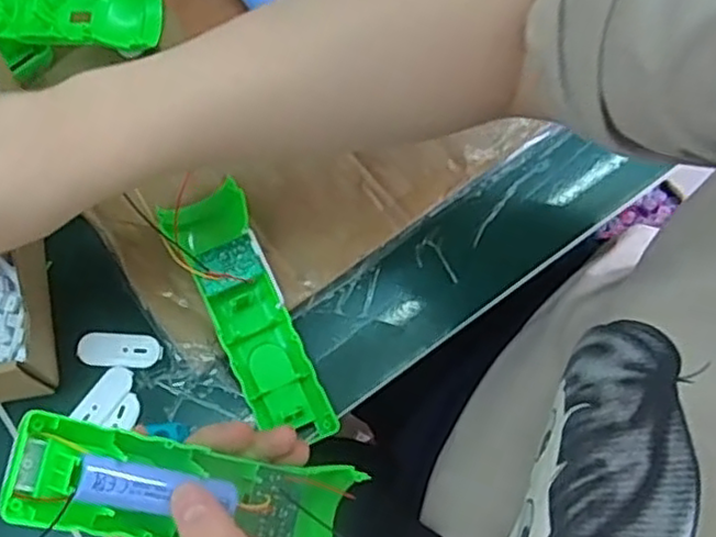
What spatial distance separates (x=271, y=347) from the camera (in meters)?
0.408

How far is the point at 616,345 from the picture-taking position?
0.998 ft

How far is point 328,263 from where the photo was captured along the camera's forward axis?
0.441 metres

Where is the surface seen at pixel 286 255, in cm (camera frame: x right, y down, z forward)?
(-4.6, -0.7, 43.5)

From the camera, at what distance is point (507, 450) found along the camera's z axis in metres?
0.426

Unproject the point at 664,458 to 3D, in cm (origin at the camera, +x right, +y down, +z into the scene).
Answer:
(10.5, 6.8, 26.2)

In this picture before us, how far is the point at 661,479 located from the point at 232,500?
0.522 feet

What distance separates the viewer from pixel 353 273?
17.37 inches

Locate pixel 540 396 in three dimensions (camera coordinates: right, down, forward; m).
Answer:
(0.105, 0.078, 0.433)

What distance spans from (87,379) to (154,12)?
0.234 metres

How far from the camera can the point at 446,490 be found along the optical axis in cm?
43.1

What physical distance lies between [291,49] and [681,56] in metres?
0.146

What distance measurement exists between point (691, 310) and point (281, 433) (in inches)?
6.63

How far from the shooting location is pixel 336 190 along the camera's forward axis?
451 mm

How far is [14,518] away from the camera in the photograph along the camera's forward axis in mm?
238

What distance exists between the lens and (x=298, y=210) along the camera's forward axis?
0.443 m
